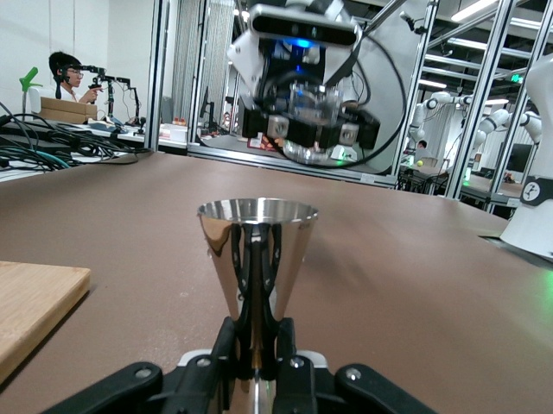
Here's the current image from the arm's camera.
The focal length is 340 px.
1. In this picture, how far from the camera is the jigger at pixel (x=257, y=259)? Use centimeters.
11.2
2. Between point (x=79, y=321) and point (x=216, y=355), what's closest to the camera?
point (x=216, y=355)
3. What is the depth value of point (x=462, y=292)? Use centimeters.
41.6
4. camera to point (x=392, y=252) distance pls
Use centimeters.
53.3
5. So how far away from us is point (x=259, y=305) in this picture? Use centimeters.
12.0
